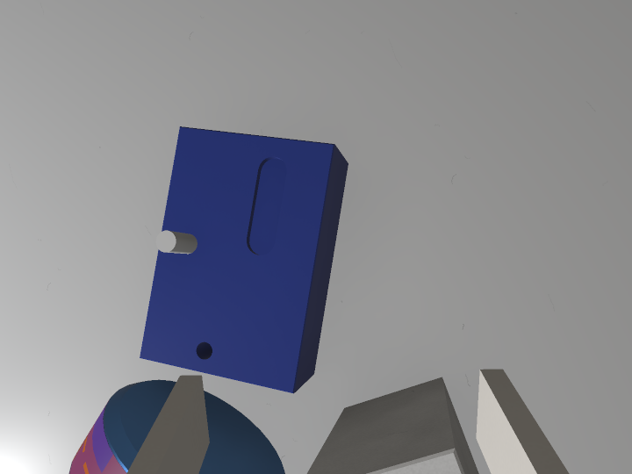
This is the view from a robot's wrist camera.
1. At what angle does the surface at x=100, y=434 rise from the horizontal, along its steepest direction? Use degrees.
44
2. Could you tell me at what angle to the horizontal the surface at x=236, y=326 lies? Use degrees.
0
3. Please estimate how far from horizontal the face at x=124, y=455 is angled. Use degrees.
48
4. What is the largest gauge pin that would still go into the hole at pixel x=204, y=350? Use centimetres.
0.7
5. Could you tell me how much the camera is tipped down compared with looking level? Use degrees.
77
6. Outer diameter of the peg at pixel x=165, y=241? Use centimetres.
0.9
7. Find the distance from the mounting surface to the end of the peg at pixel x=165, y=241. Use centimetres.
1.9
